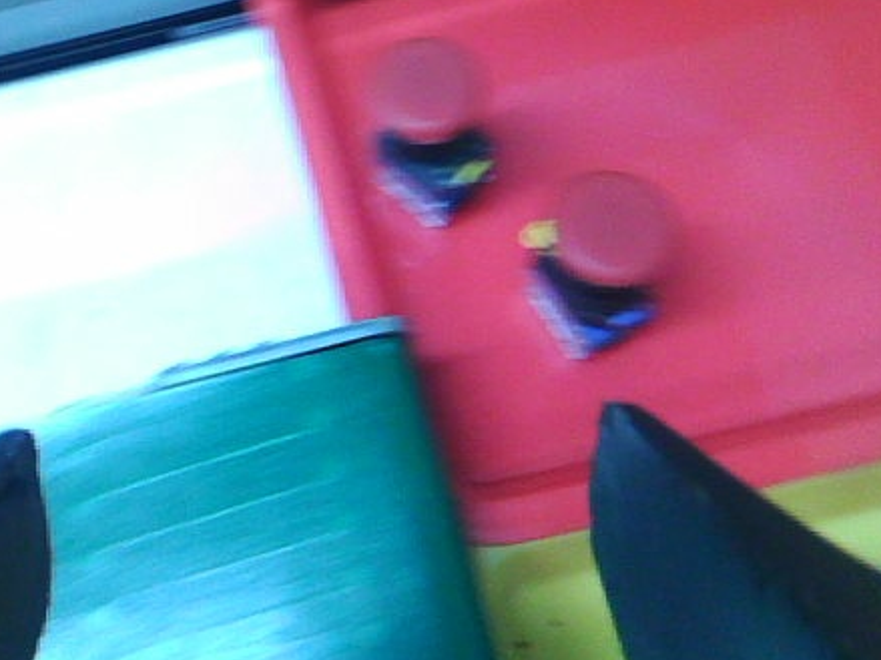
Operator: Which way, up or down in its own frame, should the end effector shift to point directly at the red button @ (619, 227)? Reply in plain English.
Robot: It's down in the gripper's frame.
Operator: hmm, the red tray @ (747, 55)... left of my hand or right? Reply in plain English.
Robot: Right!
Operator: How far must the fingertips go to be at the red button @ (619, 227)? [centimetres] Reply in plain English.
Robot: About 20.7cm straight-line.
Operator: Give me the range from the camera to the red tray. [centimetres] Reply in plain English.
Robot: Looks like 40.4cm.
